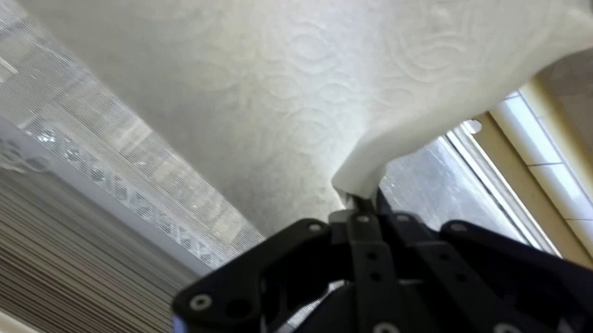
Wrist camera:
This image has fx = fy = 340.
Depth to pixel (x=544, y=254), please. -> Approximately 10.6 centimeters.
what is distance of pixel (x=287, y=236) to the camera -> 11.5 centimeters.
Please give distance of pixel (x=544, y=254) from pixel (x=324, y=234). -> It's about 6.9 centimeters.
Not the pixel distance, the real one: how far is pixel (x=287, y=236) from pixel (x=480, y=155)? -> It's about 36.1 centimeters.
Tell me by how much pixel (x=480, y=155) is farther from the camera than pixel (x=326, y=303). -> Around 31.2 centimeters, I think.
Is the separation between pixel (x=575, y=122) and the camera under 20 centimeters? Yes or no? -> no
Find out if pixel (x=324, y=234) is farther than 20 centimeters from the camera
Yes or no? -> no
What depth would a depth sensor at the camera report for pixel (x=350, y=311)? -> 8.1 centimeters, roughly.
